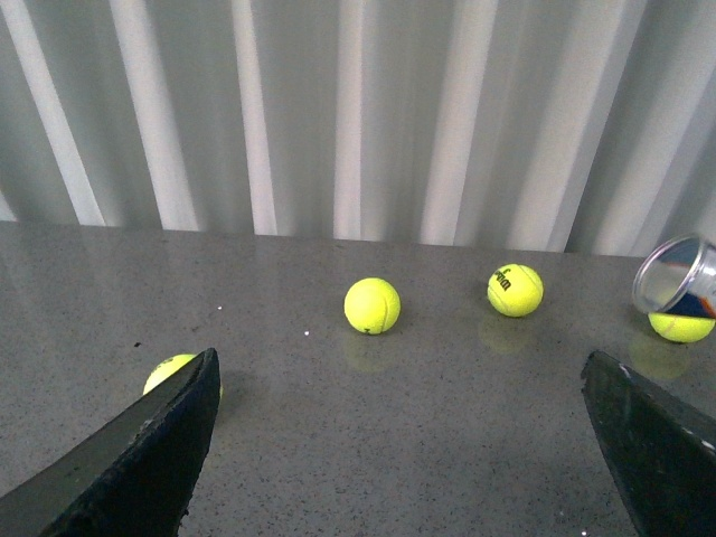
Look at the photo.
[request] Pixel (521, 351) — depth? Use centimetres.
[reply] 53.3 cm.
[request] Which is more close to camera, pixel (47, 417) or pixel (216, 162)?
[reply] Pixel (47, 417).
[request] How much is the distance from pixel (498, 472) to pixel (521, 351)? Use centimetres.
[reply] 18.2 cm.
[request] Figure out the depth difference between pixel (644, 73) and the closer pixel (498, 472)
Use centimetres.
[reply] 23.3 cm.
